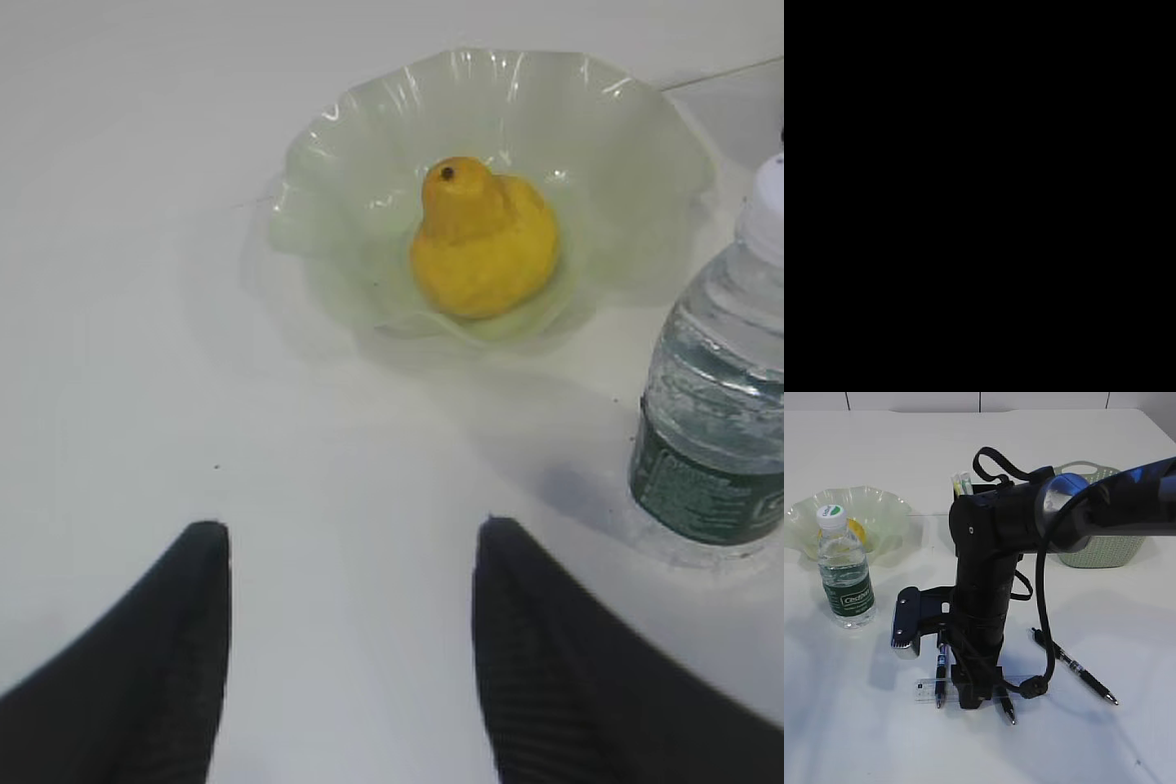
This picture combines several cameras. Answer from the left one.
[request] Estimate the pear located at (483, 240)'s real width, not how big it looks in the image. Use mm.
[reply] 69 mm
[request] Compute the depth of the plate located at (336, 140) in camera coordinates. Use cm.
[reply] 46.4 cm
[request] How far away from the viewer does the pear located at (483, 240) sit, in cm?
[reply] 38.1 cm
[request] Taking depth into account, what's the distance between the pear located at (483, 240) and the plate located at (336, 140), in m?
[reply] 0.130 m
